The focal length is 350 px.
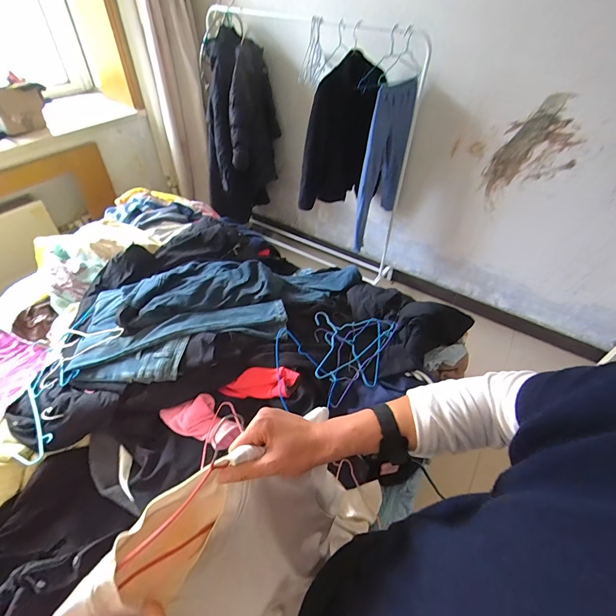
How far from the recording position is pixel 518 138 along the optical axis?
1.668 metres

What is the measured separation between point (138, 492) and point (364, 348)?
781 mm

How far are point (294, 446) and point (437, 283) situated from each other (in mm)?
2100

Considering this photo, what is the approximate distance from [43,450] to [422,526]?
3.045 feet

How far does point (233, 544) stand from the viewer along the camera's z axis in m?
0.474

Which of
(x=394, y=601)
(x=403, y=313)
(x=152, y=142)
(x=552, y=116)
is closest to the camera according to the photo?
(x=394, y=601)

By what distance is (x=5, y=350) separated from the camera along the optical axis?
1256 millimetres

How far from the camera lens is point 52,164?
1.826m

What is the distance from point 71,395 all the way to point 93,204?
1.565 m

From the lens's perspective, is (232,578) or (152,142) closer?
(232,578)

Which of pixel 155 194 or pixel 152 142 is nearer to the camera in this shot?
pixel 155 194

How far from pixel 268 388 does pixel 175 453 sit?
304 mm

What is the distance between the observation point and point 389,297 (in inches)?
53.47

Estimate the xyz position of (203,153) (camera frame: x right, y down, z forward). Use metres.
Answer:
(-0.669, -0.989, 2.216)

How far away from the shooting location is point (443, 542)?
335 millimetres

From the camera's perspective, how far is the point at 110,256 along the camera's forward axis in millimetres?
1279

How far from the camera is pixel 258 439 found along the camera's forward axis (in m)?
0.430

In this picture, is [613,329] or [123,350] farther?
[613,329]

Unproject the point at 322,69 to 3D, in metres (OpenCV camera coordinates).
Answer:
(0.075, -1.210, 1.754)

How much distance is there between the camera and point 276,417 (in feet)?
1.445

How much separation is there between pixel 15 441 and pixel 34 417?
0.064 meters

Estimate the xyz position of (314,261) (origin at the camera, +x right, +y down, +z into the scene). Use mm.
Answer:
(47, -320, 2363)

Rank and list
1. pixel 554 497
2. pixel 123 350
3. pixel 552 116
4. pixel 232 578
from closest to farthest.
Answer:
pixel 554 497
pixel 232 578
pixel 123 350
pixel 552 116
